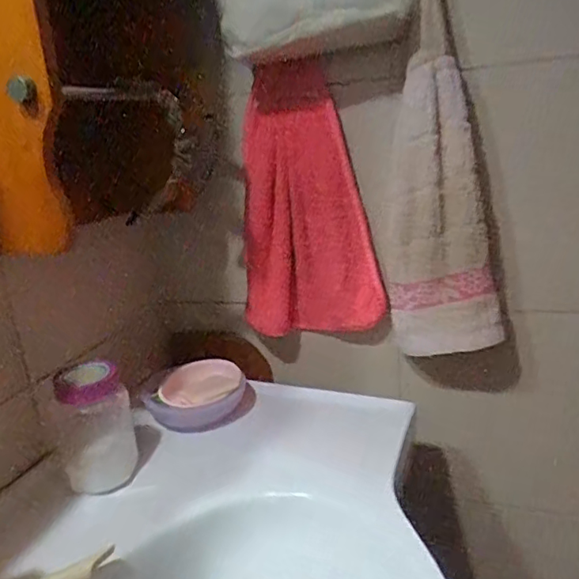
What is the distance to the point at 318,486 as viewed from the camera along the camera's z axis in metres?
0.566

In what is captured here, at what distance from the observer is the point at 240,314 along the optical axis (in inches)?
31.30

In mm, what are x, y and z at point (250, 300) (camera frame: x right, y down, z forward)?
(-55, 16, 783)

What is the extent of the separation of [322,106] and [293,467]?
401 millimetres

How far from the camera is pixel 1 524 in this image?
0.532m

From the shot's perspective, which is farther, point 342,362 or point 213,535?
point 342,362

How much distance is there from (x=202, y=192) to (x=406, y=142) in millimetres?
260

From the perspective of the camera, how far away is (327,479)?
577mm

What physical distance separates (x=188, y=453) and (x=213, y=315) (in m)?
0.234

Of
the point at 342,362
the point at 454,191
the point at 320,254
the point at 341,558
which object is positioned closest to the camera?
the point at 341,558

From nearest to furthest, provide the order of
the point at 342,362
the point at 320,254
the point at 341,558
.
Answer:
the point at 341,558, the point at 320,254, the point at 342,362

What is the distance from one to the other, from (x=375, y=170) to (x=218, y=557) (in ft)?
1.628

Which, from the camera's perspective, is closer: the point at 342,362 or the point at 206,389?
the point at 206,389

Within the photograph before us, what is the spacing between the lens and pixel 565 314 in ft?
2.087

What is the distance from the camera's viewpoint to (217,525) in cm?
55.1

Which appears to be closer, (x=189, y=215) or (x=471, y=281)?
(x=471, y=281)

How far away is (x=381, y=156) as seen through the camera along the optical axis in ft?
2.293

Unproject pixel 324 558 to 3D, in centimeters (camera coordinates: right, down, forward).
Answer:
(3.3, 25.4, 52.5)

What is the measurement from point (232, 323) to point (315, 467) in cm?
27.5

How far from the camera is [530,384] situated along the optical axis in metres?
0.720

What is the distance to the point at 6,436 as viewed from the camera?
533mm

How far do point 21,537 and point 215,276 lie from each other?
1.250 feet

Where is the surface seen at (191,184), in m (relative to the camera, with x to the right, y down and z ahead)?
(-0.125, -0.133, 0.705)
